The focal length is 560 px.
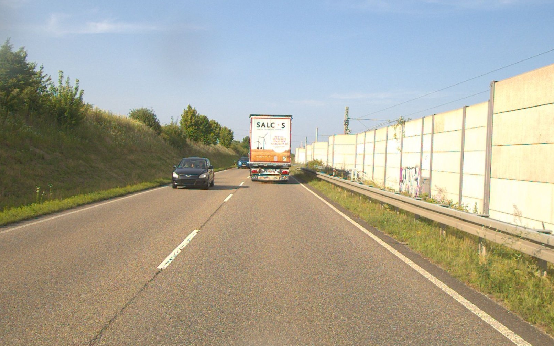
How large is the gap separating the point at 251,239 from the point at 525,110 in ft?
33.1

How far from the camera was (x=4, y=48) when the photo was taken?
2756 centimetres

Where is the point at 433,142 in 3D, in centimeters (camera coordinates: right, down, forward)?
(883, -163, 3122)

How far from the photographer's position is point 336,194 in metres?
22.4

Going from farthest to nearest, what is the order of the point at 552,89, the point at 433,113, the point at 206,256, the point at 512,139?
1. the point at 433,113
2. the point at 512,139
3. the point at 552,89
4. the point at 206,256

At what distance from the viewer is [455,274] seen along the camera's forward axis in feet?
24.7

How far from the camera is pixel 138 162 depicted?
41586 mm

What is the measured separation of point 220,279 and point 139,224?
577cm

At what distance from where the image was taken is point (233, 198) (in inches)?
809

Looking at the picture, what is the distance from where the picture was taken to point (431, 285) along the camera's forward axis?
22.6 feet

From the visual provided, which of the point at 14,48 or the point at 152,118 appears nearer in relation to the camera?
the point at 14,48

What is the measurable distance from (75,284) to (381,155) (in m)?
40.5

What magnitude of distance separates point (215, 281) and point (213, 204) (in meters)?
11.1

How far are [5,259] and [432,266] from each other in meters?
6.12

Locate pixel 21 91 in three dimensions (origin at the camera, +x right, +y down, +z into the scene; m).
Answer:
(-12.99, -3.95, 28.19)

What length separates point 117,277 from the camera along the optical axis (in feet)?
22.7

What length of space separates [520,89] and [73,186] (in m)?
17.7

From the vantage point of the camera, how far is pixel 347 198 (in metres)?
20.4

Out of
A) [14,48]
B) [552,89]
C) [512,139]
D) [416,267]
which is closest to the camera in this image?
[416,267]

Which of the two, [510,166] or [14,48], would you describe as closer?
[510,166]

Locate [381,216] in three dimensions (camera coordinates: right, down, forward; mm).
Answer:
(2539, 1009, 13566)

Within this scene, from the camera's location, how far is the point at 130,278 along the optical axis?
6.91m
